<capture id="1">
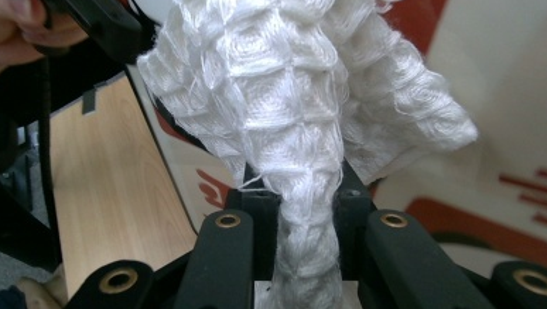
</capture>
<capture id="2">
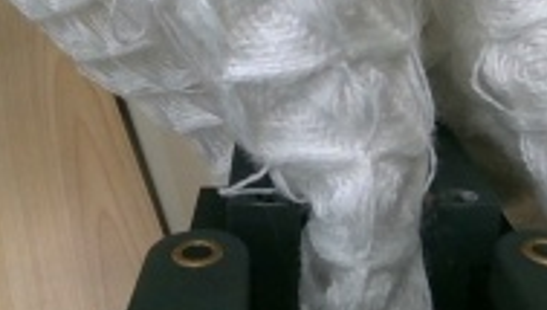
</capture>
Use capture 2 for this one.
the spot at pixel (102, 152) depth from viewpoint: 0.280 metres
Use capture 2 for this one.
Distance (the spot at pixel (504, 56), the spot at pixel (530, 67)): 0.004 metres
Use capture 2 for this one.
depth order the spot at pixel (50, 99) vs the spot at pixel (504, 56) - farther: the spot at pixel (50, 99)
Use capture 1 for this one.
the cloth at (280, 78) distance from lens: 0.071 metres
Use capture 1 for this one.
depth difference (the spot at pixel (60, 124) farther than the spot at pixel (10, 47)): 0.227 metres
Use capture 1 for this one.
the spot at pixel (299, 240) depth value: 0.075 metres
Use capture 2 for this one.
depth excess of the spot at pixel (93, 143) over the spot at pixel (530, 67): 0.197 metres
